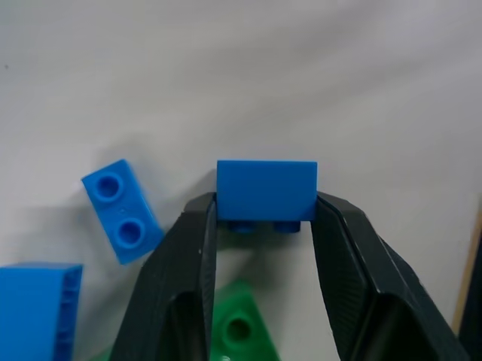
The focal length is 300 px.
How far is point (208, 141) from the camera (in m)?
0.11
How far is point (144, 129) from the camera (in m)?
0.11
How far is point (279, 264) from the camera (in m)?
0.10
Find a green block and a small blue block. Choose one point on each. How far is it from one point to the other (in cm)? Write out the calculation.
Green block: at (239, 338), depth ≈ 9.2 cm
Small blue block: at (275, 191), depth ≈ 9.6 cm
Offset in the image plane ≈ 4.7 cm
Depth offset = 9.6 - 9.2 = 0.4 cm
Distance = sqrt(offset in the image plane^2 + depth offset^2) = sqrt(4.7^2 + 0.4^2) = 4.7 cm
